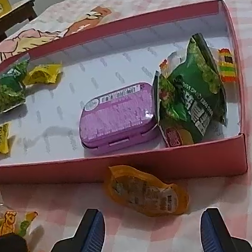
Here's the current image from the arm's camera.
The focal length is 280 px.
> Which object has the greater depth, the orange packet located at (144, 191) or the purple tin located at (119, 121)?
the purple tin
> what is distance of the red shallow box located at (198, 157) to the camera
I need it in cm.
approximately 14.0 centimeters
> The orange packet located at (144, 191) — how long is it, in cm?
approximately 4.8 centimeters
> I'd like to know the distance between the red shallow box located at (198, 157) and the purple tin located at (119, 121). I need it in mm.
approximately 66 millimeters
